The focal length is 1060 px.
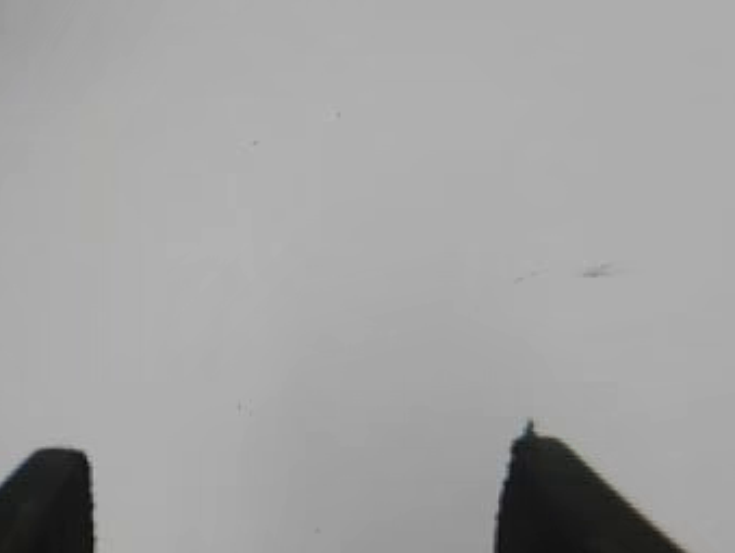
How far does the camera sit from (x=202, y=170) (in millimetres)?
401

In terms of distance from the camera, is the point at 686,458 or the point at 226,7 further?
the point at 226,7

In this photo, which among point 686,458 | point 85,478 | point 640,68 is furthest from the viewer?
point 640,68

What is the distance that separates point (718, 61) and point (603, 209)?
8.4 centimetres

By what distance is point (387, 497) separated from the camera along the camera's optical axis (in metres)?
0.323

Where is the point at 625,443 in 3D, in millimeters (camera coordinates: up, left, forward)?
(-51, -78, 328)

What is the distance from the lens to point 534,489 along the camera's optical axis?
0.348 ft

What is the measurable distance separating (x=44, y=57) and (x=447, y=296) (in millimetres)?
200

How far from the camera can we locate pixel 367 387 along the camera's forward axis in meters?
0.344

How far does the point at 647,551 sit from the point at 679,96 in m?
0.336

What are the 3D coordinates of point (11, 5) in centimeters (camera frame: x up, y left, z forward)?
(11.5, 15.1, 44.8)

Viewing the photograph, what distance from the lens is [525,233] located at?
373mm

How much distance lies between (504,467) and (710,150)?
0.144 m

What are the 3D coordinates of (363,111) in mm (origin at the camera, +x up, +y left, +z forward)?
(63, 2, 410)

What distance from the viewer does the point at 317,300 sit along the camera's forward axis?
1.192 ft

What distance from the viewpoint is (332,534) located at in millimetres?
318

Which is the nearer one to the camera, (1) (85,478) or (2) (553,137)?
(1) (85,478)

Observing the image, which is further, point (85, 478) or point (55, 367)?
point (55, 367)

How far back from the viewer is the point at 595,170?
38.6cm

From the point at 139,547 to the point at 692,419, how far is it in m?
0.173

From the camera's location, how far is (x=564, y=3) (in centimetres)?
43.3

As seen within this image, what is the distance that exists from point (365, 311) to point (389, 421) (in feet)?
0.138

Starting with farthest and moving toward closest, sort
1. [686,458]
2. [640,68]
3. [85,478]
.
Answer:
[640,68] → [686,458] → [85,478]
